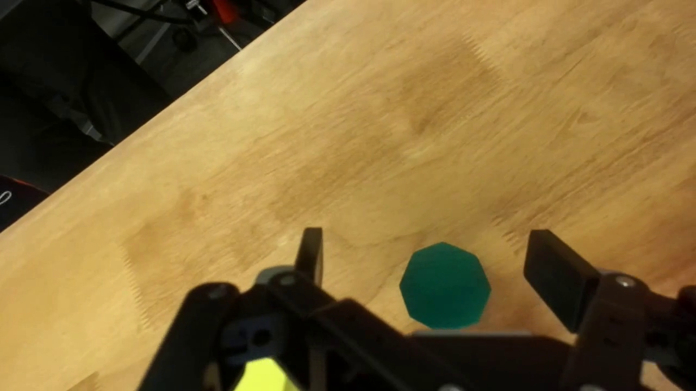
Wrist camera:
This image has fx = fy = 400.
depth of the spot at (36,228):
12.4 inches
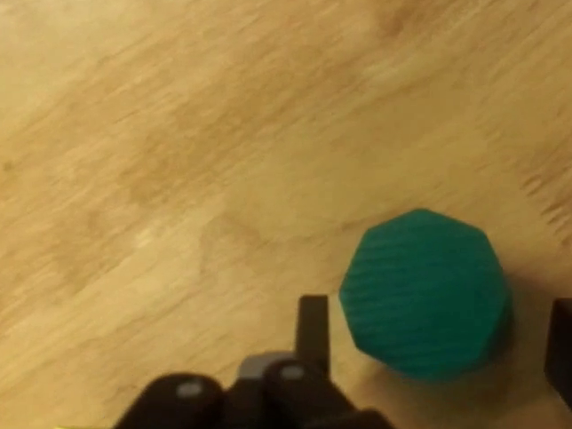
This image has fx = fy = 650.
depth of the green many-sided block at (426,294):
5.5 inches
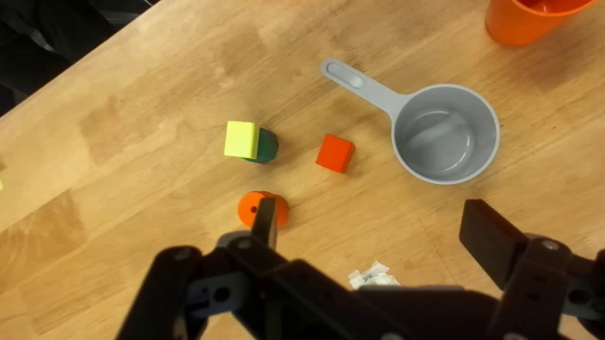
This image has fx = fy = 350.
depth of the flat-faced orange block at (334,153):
13.5 inches
